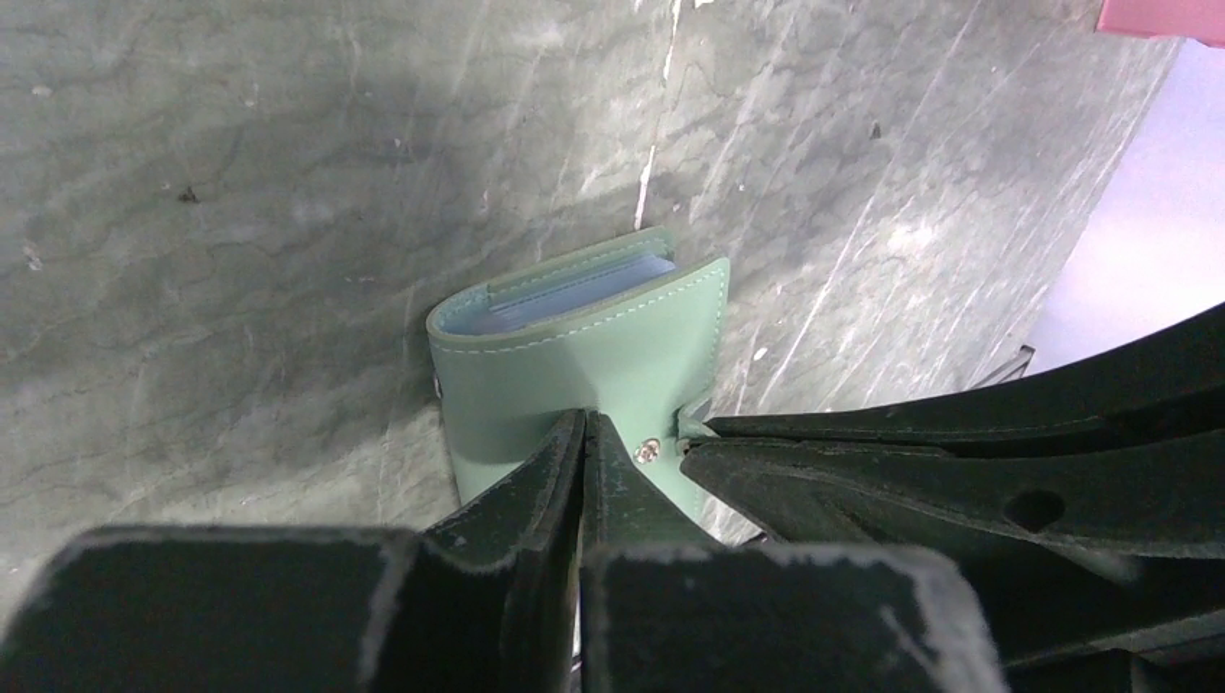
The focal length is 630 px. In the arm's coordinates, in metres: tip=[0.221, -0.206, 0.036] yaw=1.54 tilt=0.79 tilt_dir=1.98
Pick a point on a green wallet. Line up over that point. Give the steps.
Green wallet: pixel (619, 357)
Going straight down, the gripper lands at: (515, 371)
Gap right in the picture ≈ 0.010 m
Gap up in the picture ≈ 0.016 m
Picture right, in the arm's axes = (cos(yaw), sin(yaw)) = (cos(1.54), sin(1.54)) = (0.031, 1.000)
Picture up, in the arm's axes = (-sin(yaw), cos(yaw)) = (-1.000, 0.031)
Move = gap right × picture right + gap up × picture up = 0.010 × (0.031, 1.000) + 0.016 × (-1.000, 0.031) = (-0.016, 0.010) m
New position = tip + move = (0.221, -0.206) + (-0.016, 0.010) = (0.205, -0.196) m
Length of the move = √((-0.016)² + 0.010²) = 0.019 m
Lined up to begin with (within 0.02 m)? 0.019 < 0.02, so yes
